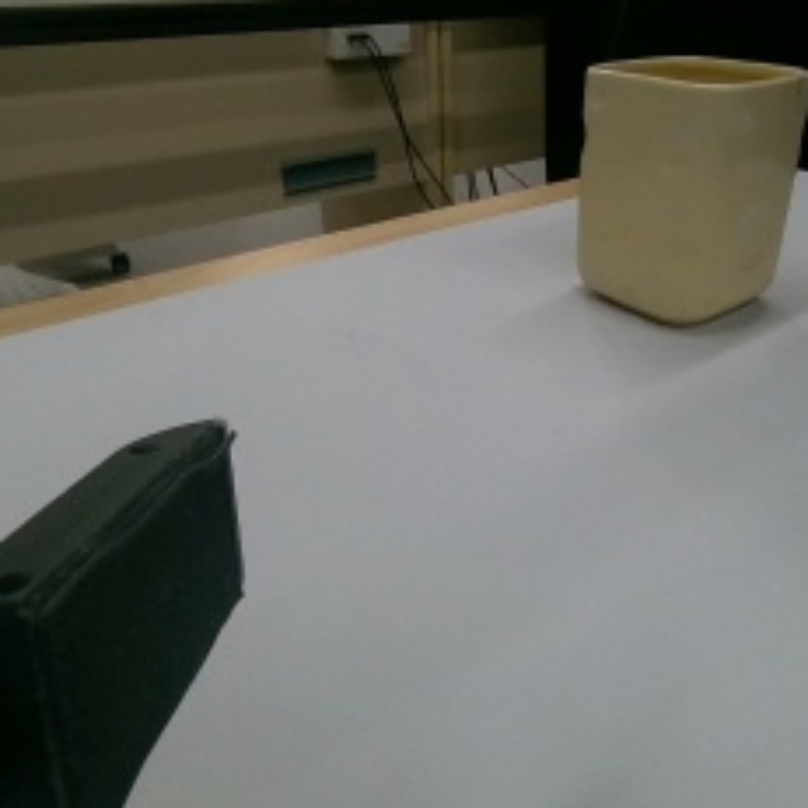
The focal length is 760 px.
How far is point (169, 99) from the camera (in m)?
1.301
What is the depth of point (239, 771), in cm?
16.7
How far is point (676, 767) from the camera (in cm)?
16.8
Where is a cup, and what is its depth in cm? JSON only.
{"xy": [694, 117], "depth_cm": 31.0}
